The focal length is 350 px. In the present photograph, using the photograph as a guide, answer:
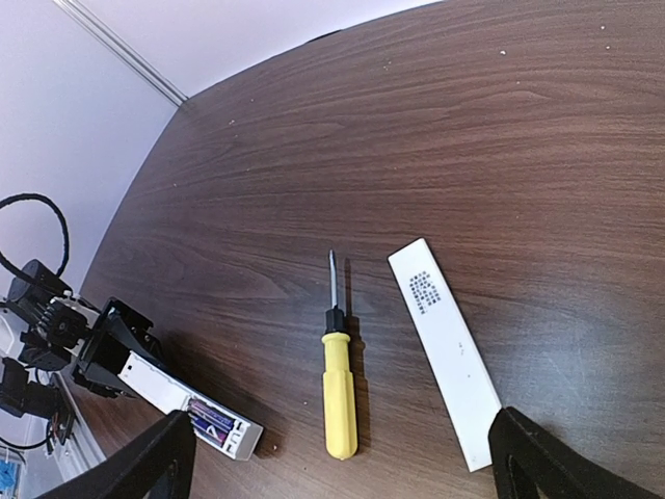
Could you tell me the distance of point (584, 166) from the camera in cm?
19.7

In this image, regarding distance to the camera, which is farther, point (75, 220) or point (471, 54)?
point (75, 220)

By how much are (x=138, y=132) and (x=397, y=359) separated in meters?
0.855

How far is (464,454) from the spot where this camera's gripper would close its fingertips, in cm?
11.2

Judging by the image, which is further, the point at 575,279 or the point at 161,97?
the point at 161,97

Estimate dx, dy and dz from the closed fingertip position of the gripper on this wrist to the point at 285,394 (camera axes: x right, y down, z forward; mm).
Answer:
(-40, 54, 151)

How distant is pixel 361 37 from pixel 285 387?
0.458 metres

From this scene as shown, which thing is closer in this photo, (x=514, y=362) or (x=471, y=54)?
(x=514, y=362)

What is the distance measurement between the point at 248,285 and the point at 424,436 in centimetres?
20.6

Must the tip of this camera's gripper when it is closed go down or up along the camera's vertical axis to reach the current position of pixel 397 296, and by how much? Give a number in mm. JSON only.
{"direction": "up", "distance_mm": 21}

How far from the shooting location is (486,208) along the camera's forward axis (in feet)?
0.743

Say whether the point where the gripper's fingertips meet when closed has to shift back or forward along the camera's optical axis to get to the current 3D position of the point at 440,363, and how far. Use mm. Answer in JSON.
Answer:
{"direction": "forward", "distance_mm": 101}

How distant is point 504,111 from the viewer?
255 mm

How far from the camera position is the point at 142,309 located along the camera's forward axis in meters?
0.417

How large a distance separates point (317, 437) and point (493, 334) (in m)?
0.132

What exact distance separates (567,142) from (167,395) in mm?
365

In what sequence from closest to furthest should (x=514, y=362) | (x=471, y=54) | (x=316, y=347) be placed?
(x=514, y=362)
(x=316, y=347)
(x=471, y=54)

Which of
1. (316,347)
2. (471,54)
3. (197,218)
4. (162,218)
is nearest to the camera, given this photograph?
(316,347)

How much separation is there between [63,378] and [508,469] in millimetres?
732

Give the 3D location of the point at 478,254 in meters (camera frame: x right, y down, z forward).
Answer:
(0.091, 0.004, 0.216)

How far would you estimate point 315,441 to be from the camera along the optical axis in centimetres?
21.3

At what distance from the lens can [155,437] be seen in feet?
0.237

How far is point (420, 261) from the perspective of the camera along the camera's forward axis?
0.230m

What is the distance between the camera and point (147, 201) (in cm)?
58.8

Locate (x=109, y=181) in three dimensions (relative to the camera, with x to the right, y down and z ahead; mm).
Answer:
(-544, -157, 712)

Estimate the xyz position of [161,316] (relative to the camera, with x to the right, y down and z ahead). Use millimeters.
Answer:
(-210, 83, 382)

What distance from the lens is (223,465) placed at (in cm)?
23.9
